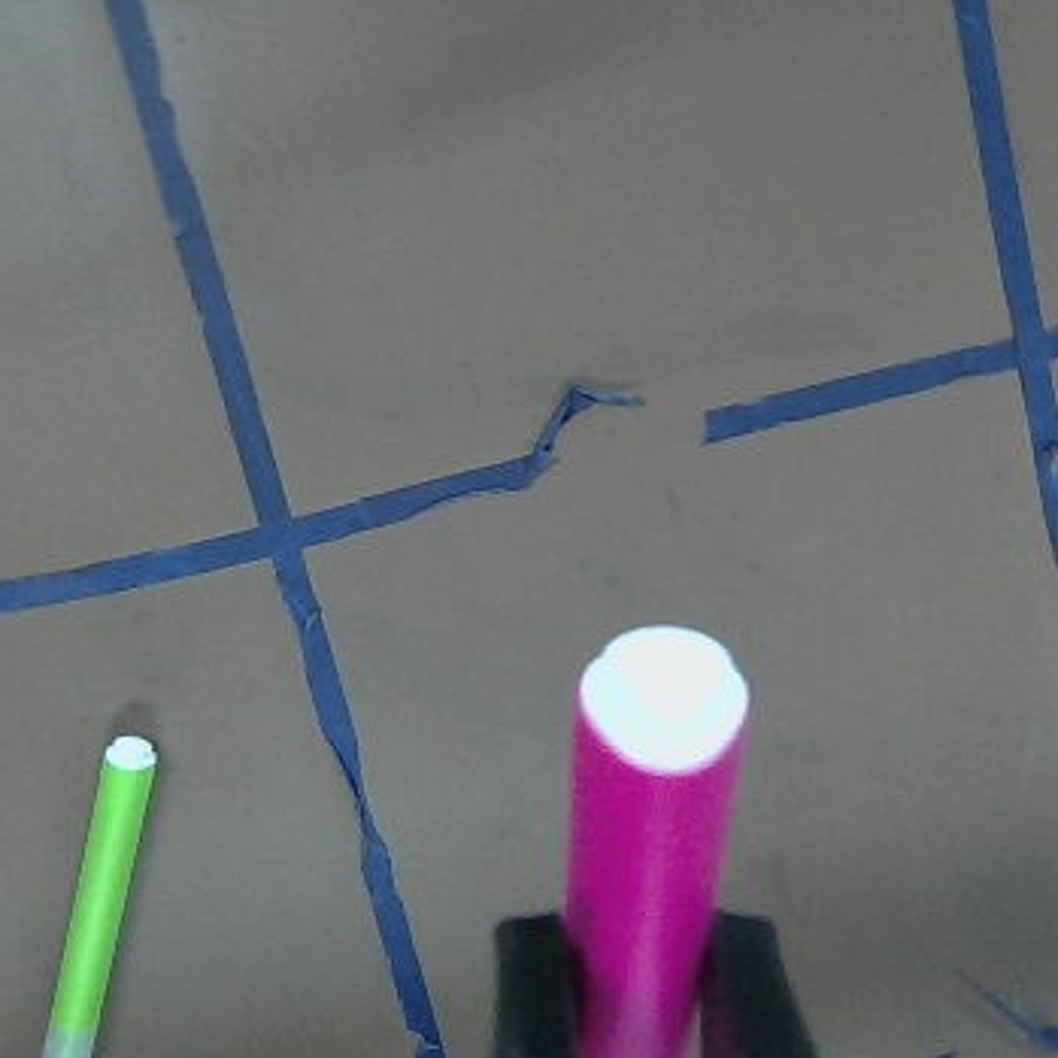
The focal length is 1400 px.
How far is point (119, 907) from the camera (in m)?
0.44
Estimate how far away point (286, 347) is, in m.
0.42
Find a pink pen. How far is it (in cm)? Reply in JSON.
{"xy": [662, 701], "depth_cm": 12.6}
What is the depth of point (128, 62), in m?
0.40
